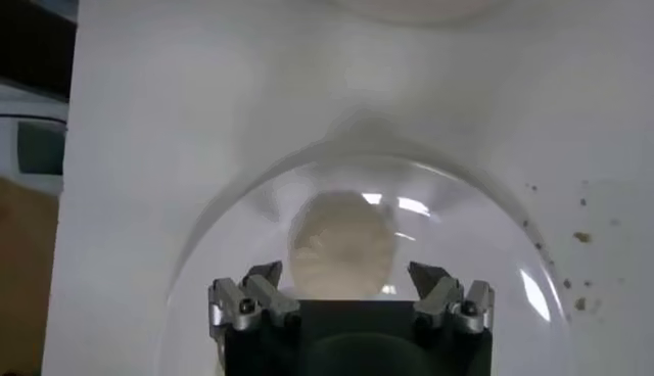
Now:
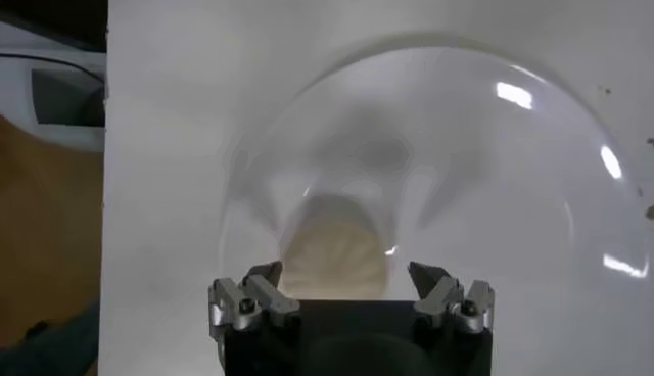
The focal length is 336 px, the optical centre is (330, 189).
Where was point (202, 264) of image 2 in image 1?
[148, 354]
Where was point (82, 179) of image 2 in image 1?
hidden
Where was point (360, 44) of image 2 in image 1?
[303, 144]
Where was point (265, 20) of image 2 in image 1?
[215, 122]
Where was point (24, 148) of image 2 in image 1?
[8, 192]
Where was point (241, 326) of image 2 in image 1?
on the gripper
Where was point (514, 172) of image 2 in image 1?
[448, 265]
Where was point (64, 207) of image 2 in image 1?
[44, 252]
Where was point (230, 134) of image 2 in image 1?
[179, 227]
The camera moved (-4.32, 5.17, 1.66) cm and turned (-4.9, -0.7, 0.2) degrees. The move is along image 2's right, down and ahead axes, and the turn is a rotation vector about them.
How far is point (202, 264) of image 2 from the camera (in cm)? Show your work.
Match in image 1: (148, 354)
Lens distortion: small
Corrected for the turn = (148, 354) rotated by (4.9, 0.7, -0.2) degrees = (160, 319)
Disparity in y = 319 - 264 = 55 px
Pixels from centre = 319 - 189 = 130 px
Depth = (focal length * move down - pixels from centre * move ahead) / disparity = (336 * 5.17 - 130 * 1.66) / 55 = (1737.12 - 215.8) / 55 = 1521.32 / 55 = 27.7 cm
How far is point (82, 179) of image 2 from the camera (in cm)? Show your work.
Match in image 1: hidden, so can't triangulate
Estimated depth: about 106.6 cm
